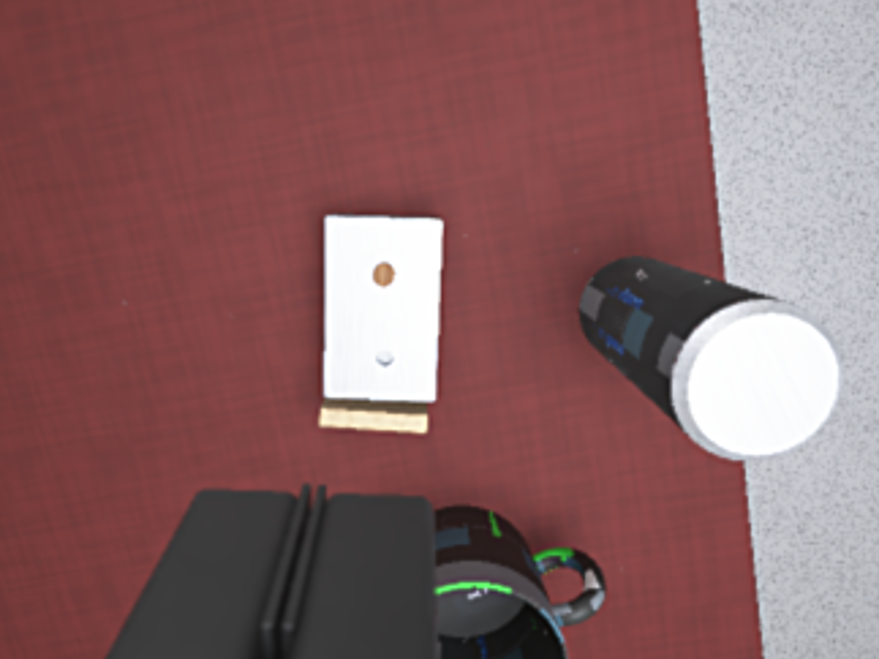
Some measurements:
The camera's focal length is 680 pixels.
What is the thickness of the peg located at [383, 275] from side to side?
around 1.1 cm
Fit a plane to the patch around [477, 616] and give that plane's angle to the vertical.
around 90 deg
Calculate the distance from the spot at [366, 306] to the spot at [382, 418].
around 5.3 cm
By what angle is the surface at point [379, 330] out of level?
around 0 deg
